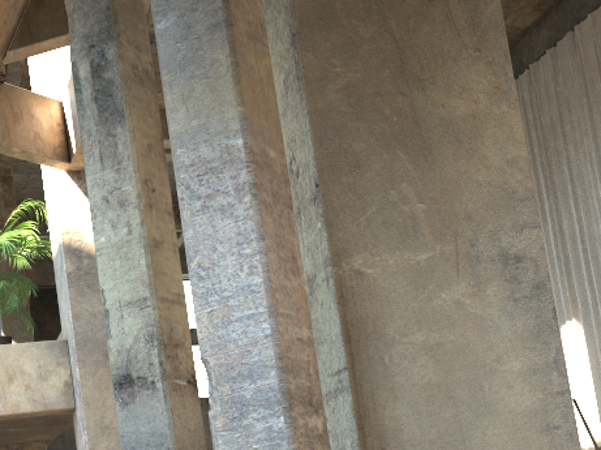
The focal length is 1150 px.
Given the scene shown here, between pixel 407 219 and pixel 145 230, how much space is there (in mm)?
1483

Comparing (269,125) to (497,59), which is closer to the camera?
(269,125)

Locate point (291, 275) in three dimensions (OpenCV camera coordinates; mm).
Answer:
(-33, 189, 4250)

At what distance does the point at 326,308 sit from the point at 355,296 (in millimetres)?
151

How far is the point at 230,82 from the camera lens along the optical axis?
4283mm

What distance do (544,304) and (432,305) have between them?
578mm

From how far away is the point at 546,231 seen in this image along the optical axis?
1879 cm

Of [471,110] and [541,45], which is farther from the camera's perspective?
[541,45]

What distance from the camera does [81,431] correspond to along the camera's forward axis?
37.5 ft

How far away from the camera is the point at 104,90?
244 inches

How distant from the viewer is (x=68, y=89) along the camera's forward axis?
11581mm

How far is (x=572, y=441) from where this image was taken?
16.8ft

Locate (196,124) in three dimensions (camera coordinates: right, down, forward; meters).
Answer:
(-0.38, -0.36, 4.32)

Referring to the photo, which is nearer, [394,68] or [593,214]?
[394,68]

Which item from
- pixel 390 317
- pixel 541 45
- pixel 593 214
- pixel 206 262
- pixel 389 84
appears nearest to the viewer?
pixel 206 262

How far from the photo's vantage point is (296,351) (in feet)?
13.5

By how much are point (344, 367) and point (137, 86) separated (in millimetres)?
2171

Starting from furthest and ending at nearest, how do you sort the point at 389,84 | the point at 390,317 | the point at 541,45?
the point at 541,45
the point at 389,84
the point at 390,317

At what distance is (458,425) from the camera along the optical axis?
4969 millimetres

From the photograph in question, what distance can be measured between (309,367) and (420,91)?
1.75m

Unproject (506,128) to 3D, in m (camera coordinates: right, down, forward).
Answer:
(0.98, -0.45, 5.51)

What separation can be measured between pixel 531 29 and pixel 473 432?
1530 cm

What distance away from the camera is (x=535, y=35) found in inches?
759
